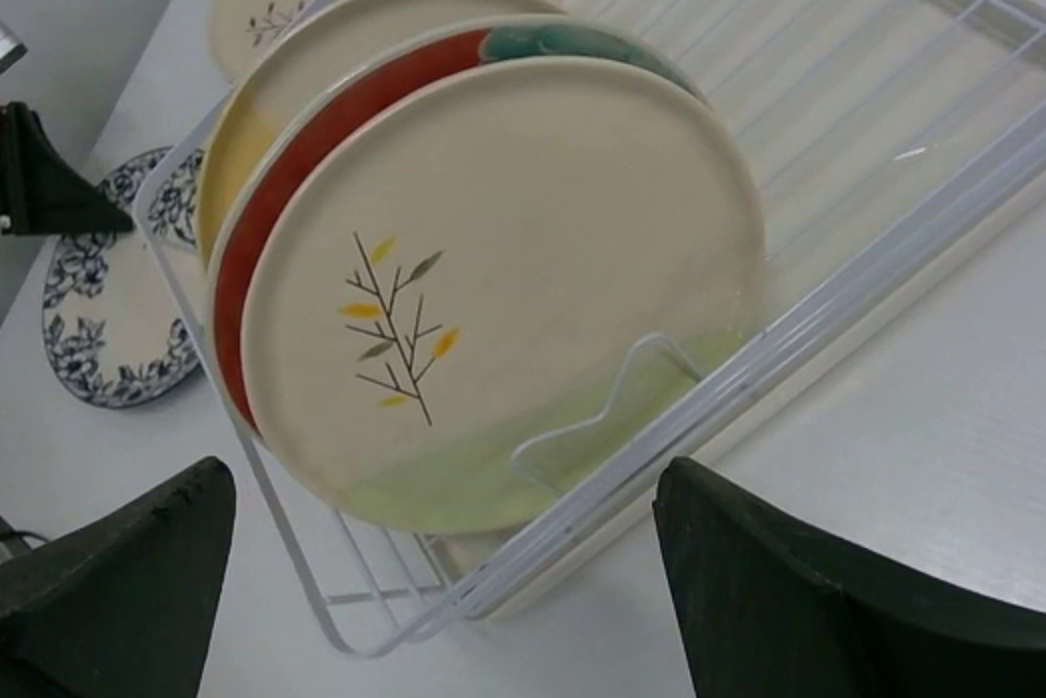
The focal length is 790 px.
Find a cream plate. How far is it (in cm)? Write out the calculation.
Pixel: (465, 273)
Edges: (284, 460), (703, 107)
Apparent size = sqrt((703 - 284)**2 + (460 - 107)**2) = 548 px
Real size ~ 19.9 cm
Distance = focal length * real size / apparent size = 790 * 19.9 / 548 = 28.7 cm
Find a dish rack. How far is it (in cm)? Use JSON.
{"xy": [891, 93], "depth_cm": 37.5}
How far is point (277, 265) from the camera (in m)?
0.258
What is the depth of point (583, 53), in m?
0.250
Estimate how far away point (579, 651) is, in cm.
39.1
